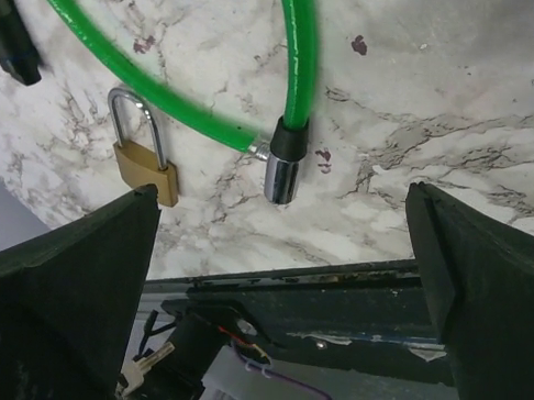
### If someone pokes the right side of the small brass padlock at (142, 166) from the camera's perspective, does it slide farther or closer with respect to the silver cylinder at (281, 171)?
Farther.

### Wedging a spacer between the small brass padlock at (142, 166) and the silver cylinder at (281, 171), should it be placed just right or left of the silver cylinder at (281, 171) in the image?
Left.

